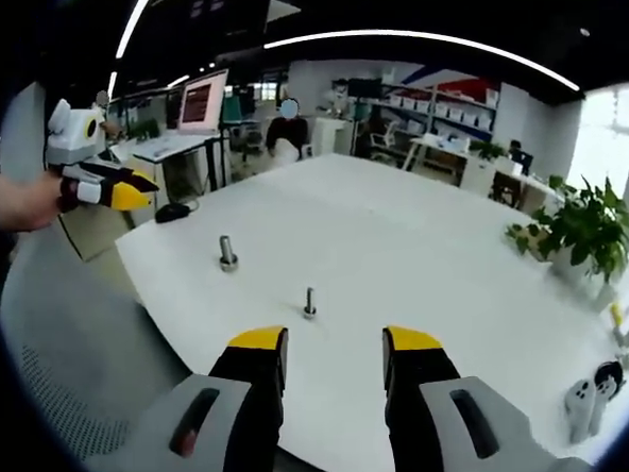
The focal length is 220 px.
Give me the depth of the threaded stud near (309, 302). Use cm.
about 31.0 cm
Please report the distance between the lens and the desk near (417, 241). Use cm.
about 51.5 cm
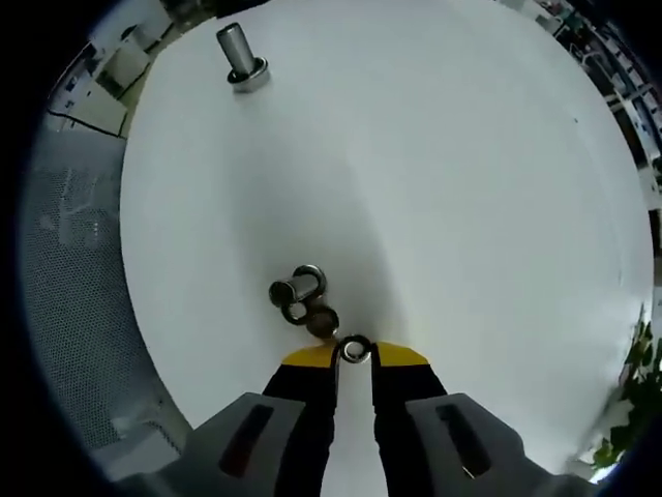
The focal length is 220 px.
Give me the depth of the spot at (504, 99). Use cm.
about 13.6 cm
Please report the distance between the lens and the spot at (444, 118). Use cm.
about 13.3 cm
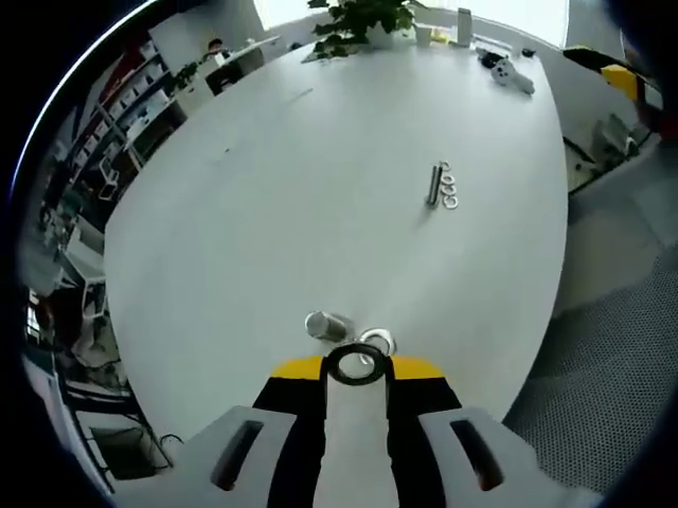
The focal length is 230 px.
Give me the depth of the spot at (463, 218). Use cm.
about 22.9 cm
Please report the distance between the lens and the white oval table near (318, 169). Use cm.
about 29.3 cm
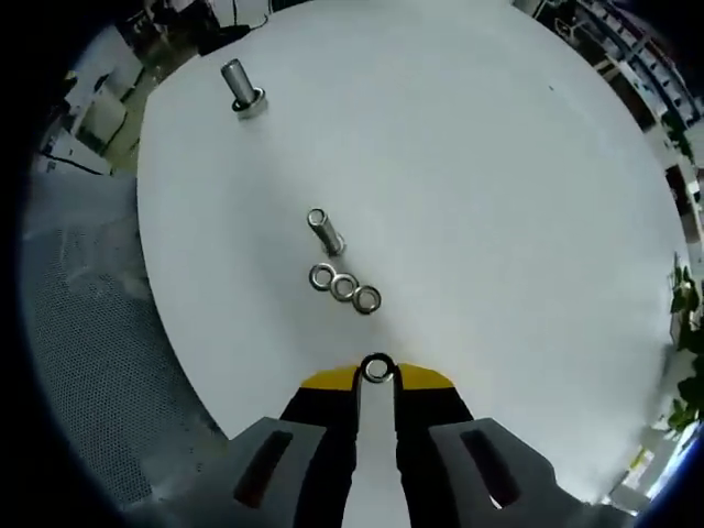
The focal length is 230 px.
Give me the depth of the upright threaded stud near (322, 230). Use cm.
about 10.9 cm
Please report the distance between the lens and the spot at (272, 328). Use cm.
about 15.2 cm
